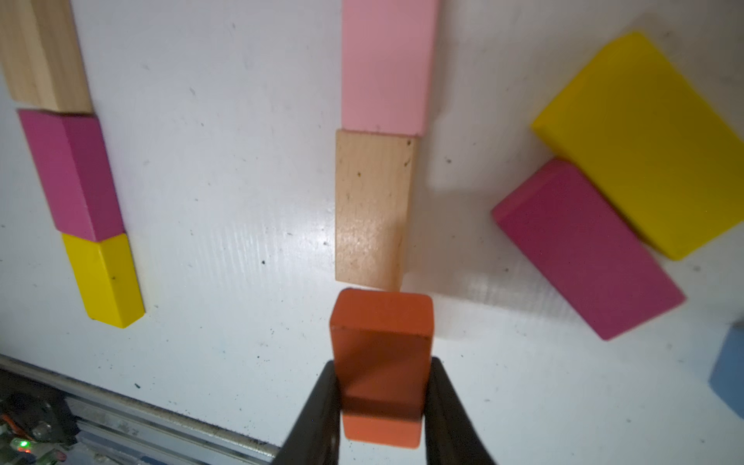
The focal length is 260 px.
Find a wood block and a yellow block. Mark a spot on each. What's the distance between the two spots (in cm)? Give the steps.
Wood block: at (376, 159), depth: about 9.6 cm
Yellow block: at (102, 262), depth: about 14.8 cm
Gap in the image plane: about 16.2 cm
Depth gap = 14.8 - 9.6 = 5.2 cm
Distance = sqrt(gap in the image plane^2 + depth gap^2) = sqrt(16.2^2 + 5.2^2) = 17.0 cm
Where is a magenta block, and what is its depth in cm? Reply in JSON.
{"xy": [73, 154], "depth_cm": 12.8}
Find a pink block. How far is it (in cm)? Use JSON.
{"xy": [559, 220], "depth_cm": 8.9}
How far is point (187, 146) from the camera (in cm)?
12.4
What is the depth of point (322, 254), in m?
0.127
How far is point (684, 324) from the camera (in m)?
0.104
